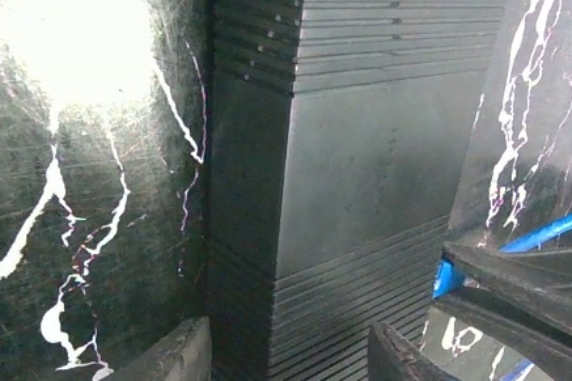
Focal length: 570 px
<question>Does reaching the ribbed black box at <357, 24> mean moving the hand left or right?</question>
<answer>right</answer>
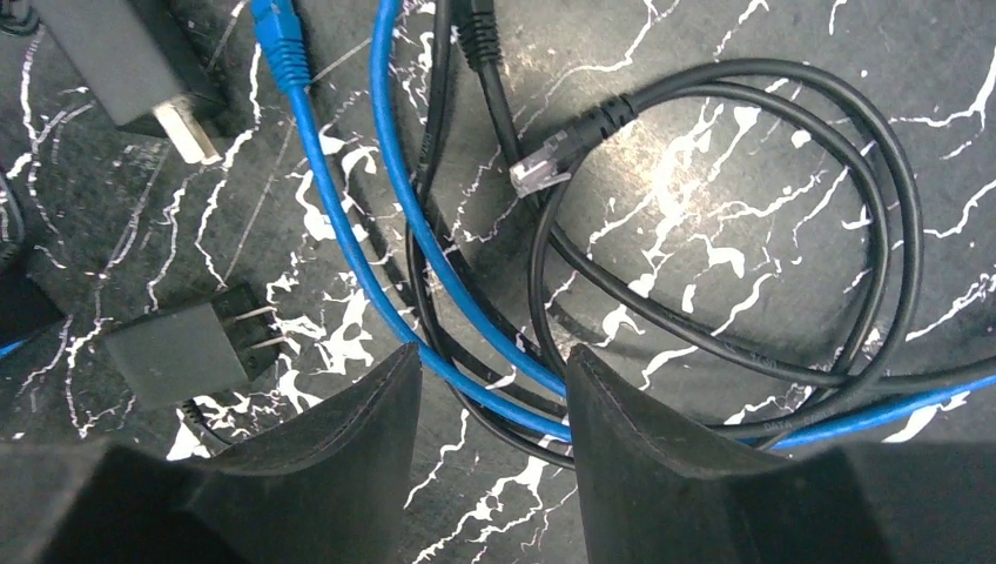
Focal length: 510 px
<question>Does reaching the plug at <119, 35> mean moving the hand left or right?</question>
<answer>left</answer>
